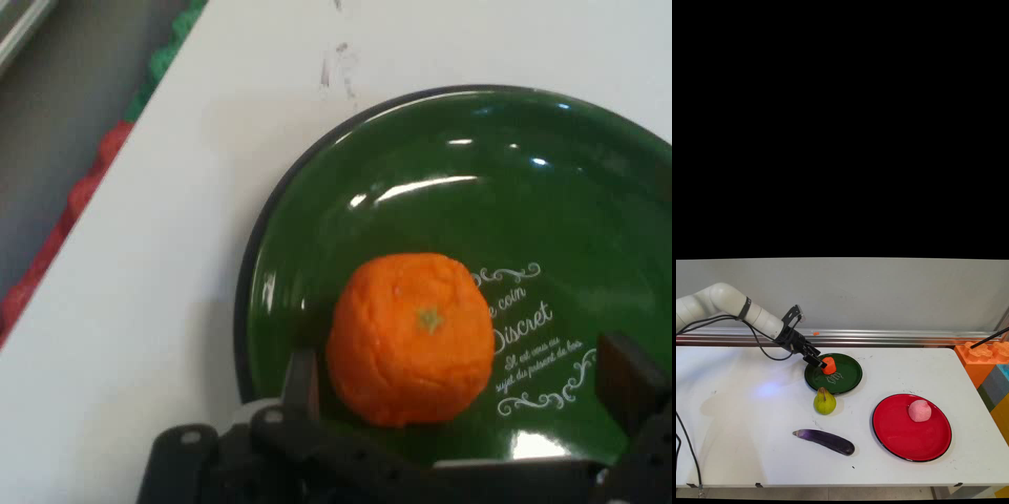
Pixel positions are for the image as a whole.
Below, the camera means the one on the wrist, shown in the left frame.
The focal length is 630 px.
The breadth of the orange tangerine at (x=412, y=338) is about 0.06 m.
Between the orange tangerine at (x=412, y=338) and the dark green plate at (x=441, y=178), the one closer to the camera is the orange tangerine.
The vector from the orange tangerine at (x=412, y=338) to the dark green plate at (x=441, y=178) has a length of 0.10 m.
